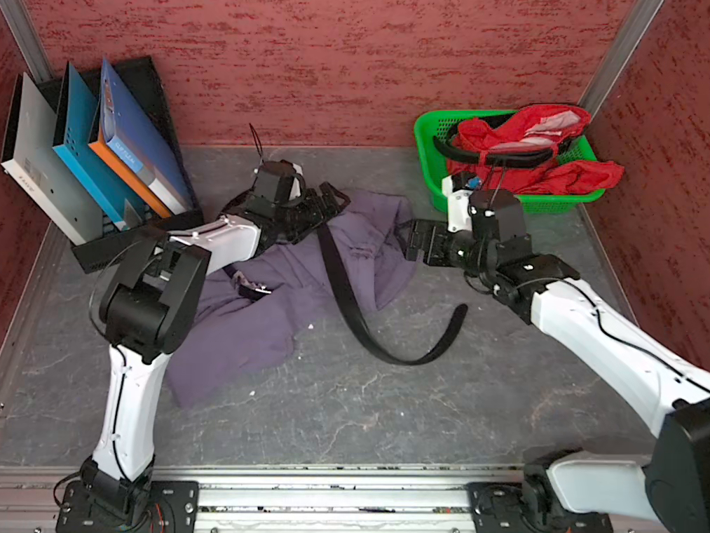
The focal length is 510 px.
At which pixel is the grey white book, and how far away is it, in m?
(30, 159), 0.835 m
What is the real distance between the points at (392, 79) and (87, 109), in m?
0.629
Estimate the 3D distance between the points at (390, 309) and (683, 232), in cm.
52.7
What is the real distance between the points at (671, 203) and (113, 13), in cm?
110.2
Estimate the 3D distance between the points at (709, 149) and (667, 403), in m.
0.584
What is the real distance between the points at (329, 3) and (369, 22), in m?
0.088
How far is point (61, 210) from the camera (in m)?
0.905
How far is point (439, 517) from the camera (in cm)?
75.5
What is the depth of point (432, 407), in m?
0.853
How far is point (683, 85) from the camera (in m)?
0.890
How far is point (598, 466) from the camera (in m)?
0.575
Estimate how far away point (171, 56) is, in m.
1.060
